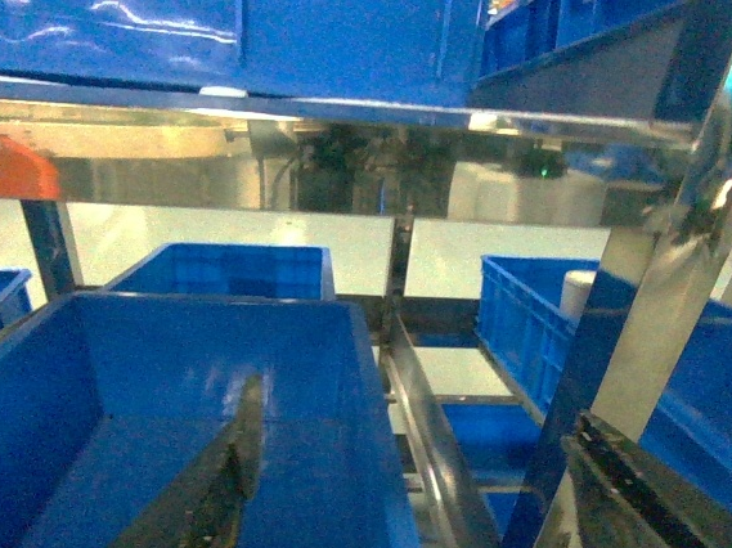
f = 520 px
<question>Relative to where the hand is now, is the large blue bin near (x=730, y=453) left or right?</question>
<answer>right</answer>
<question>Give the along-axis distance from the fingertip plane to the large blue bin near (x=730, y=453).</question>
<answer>about 8.8 inches</answer>
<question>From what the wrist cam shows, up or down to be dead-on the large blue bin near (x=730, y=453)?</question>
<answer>down</answer>
